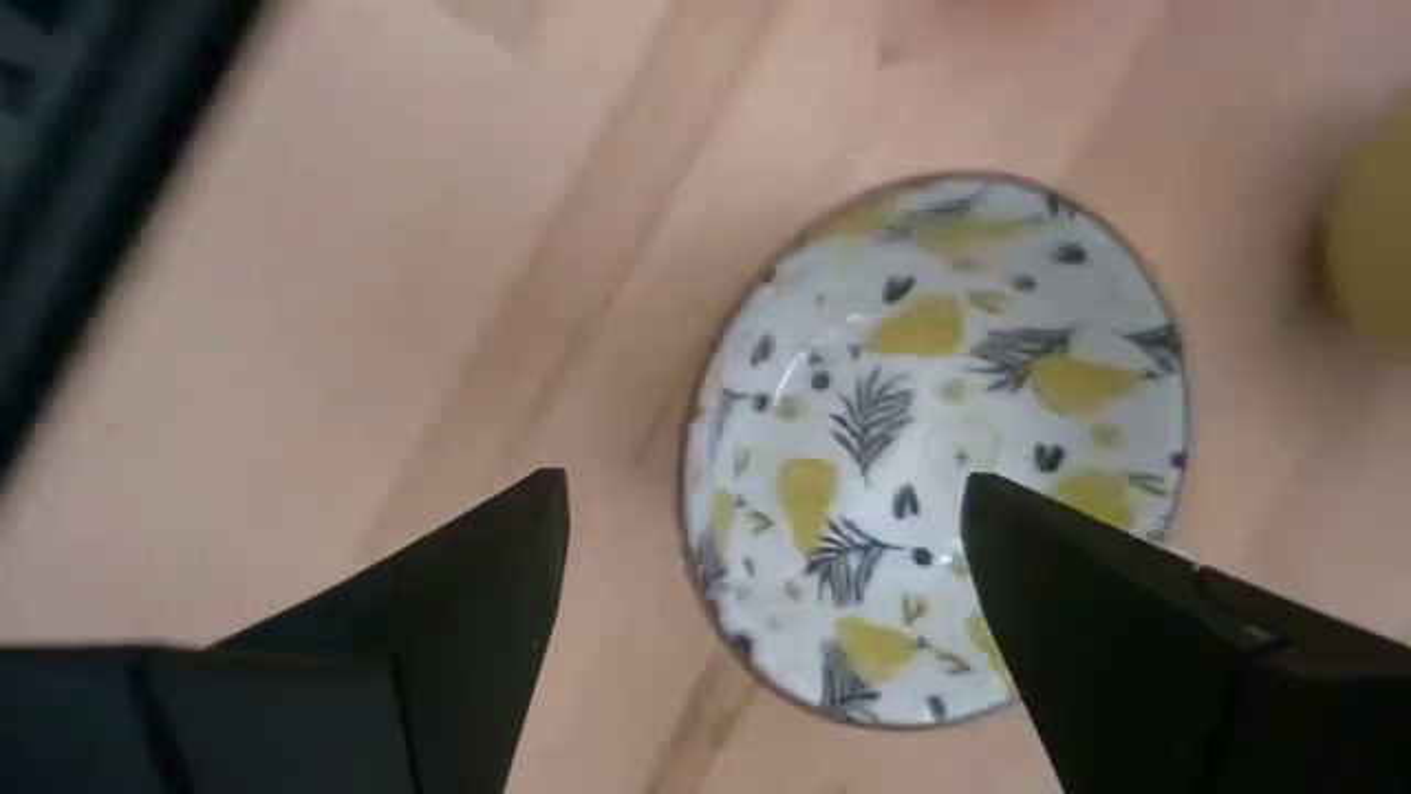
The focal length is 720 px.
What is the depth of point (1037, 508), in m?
0.091
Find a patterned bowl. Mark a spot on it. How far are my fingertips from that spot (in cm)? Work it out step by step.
Where the fingertips would meet: pixel (769, 520), depth: about 10.9 cm
Patterned bowl: pixel (953, 342), depth: about 18.9 cm
Ahead = object depth - fingertip depth = 18.9 - 10.9 = 8.0 cm
Right of the fingertips: about 5.6 cm
Down from the fingertips: about -3.3 cm
Total distance = sqrt(ahead^2 + right^2 + down^2) = sqrt(8.0^2 + 5.6^2 + (-3.3)^2) = 10.3 cm
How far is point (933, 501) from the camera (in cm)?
19.8
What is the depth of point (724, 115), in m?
0.181
